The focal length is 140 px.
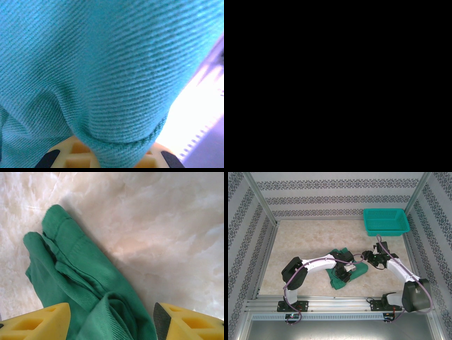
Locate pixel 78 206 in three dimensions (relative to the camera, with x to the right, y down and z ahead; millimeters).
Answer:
(-56, -85, 227)

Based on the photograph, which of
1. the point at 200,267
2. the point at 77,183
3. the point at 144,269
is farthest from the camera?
the point at 77,183

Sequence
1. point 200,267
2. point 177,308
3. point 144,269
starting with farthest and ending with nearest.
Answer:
point 144,269, point 200,267, point 177,308

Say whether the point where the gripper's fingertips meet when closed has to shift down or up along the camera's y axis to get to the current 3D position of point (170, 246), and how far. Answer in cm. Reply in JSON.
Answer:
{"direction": "up", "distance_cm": 4.7}

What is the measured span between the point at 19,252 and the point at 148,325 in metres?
0.40

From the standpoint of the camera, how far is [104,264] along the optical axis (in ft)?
0.62

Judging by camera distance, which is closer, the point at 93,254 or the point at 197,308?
the point at 197,308

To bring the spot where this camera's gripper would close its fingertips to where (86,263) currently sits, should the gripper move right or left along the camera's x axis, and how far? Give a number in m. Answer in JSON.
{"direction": "left", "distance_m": 0.038}

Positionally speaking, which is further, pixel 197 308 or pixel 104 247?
pixel 104 247

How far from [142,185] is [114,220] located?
56 millimetres

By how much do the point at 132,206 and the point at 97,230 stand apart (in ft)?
0.21

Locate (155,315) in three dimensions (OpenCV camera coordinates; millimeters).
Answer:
(29, 39, 92)

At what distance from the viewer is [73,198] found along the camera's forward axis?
0.23m

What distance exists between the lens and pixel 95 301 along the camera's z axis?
0.19 meters

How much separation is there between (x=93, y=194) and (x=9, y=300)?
53.4 cm

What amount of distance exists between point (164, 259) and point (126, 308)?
0.07 meters

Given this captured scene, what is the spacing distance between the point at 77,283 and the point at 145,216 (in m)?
0.13

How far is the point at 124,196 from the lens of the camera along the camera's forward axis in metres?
0.18

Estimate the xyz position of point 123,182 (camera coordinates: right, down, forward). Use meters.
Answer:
(0.015, -0.095, 0.174)

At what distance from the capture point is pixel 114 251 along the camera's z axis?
0.649 ft

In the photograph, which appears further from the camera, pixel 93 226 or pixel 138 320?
pixel 93 226

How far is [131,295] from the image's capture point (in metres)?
0.17

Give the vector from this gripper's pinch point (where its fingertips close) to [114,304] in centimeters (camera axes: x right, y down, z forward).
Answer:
(0.3, 2.1, 7.1)

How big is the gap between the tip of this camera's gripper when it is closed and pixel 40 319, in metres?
0.04

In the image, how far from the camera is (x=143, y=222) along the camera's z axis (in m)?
0.17

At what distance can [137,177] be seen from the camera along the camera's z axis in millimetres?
163

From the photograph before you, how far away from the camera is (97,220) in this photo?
20.7 cm
